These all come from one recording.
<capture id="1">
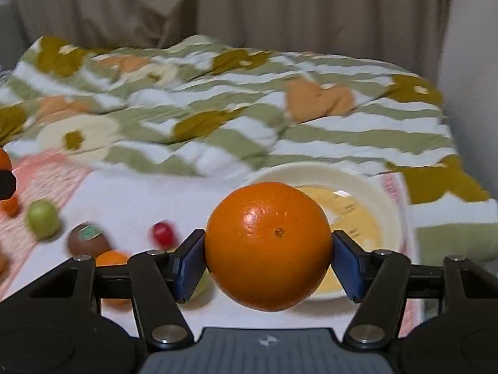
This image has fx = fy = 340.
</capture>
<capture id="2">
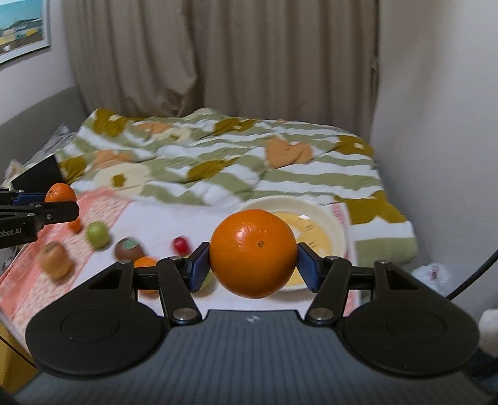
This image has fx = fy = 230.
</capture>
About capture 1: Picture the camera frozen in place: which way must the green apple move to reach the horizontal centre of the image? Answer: Right.
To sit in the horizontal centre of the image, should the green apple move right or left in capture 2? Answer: Right.
